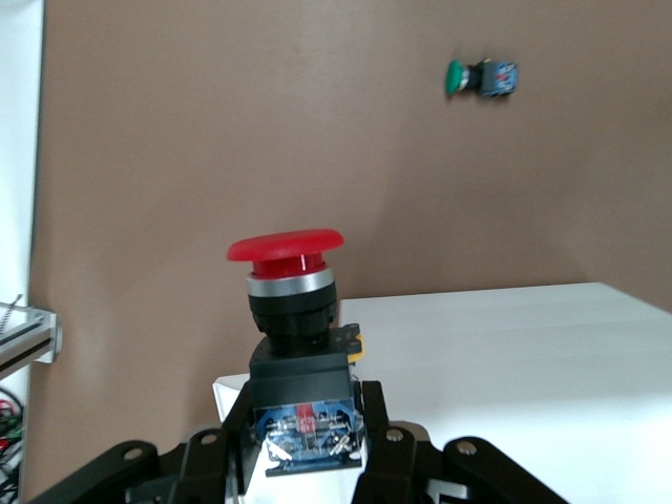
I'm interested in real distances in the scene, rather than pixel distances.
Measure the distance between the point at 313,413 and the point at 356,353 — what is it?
24 millimetres

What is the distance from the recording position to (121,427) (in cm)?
61.5

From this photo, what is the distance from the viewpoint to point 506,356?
363mm

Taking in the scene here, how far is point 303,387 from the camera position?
0.129 metres

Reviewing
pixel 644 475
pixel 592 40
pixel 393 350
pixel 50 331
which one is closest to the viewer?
pixel 644 475

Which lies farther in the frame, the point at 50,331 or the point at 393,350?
the point at 50,331

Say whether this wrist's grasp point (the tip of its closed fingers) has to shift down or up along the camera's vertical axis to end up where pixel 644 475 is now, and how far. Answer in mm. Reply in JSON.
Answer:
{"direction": "down", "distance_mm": 100}

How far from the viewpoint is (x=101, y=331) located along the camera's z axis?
58.5 centimetres

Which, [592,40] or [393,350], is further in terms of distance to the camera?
[592,40]

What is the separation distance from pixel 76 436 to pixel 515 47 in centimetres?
83.1

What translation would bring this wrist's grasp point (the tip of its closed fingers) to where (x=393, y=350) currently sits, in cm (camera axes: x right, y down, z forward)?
(6.4, 3.3, 22.8)

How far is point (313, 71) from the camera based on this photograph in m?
0.507

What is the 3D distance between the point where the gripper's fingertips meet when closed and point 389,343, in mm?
254

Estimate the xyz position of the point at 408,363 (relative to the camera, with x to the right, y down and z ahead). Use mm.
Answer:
(63, 98, 363)

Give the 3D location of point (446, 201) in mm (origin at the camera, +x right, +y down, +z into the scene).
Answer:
(143, -70, 536)

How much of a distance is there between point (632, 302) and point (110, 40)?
704 mm

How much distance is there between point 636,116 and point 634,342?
1.019ft

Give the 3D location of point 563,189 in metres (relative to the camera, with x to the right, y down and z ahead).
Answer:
(0.295, -0.084, 0.530)

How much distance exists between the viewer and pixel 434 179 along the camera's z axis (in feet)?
1.741

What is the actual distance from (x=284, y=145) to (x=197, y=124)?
4.50 inches

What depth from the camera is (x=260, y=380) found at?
129mm

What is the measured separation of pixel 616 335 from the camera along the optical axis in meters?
0.385

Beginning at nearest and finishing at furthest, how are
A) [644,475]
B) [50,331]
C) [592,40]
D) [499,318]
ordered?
[644,475]
[499,318]
[592,40]
[50,331]

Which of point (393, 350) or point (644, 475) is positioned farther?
point (393, 350)

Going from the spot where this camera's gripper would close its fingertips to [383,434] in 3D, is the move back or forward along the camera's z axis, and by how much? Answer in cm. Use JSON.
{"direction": "back", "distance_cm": 4.7}

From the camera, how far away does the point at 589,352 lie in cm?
35.8

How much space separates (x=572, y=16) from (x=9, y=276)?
819 millimetres
